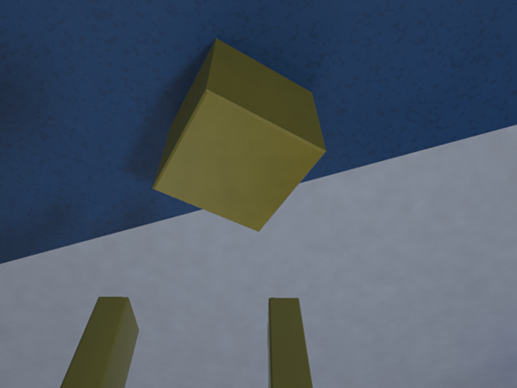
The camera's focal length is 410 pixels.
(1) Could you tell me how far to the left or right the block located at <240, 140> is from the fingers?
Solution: I'd say 0.4 in to the right.
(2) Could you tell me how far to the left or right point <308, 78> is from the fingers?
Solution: I'd say 1.8 in to the right.
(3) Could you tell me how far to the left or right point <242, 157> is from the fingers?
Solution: I'd say 0.4 in to the right.
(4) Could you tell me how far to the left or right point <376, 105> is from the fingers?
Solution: I'd say 3.5 in to the right.
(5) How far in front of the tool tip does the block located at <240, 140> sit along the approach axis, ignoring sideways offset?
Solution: 3.2 in or so.
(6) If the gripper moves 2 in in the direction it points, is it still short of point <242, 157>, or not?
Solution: yes
